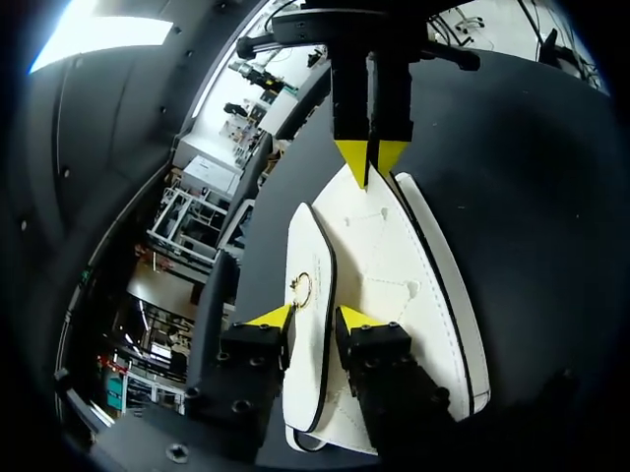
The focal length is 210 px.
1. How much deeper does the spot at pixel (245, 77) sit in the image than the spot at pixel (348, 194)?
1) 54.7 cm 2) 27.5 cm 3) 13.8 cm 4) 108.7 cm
4)
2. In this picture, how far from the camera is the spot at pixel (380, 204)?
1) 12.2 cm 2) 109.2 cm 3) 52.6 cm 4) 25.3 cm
1)
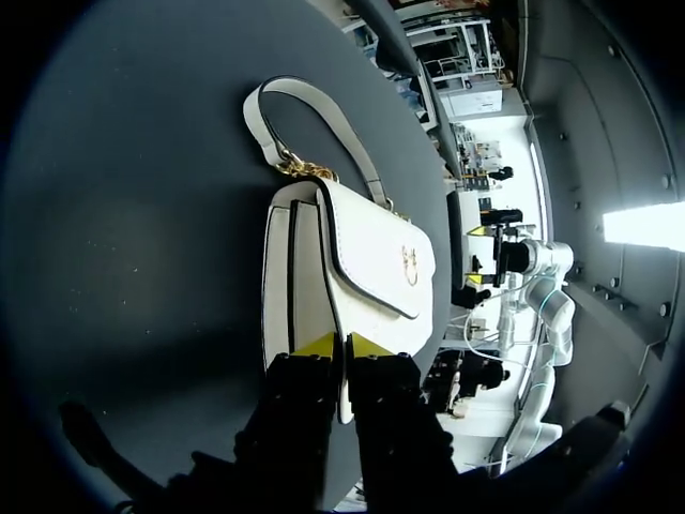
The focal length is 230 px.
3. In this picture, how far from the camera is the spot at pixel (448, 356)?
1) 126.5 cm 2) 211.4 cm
2)
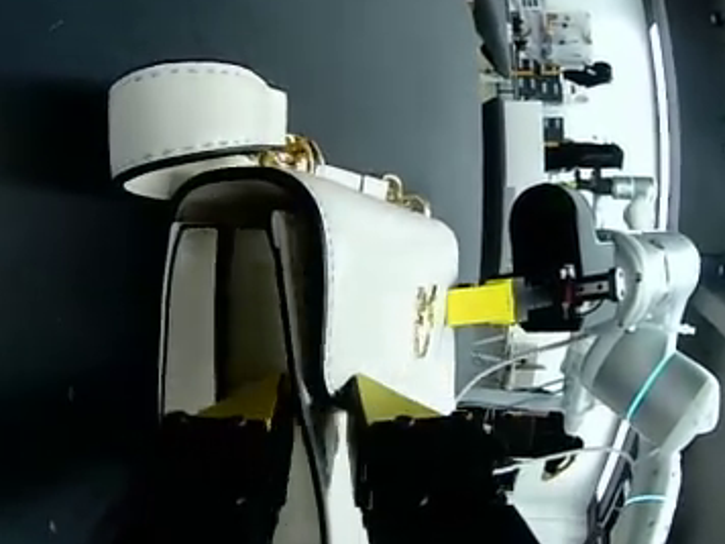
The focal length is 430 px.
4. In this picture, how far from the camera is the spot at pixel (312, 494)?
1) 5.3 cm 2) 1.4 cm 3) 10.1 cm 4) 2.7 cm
3)
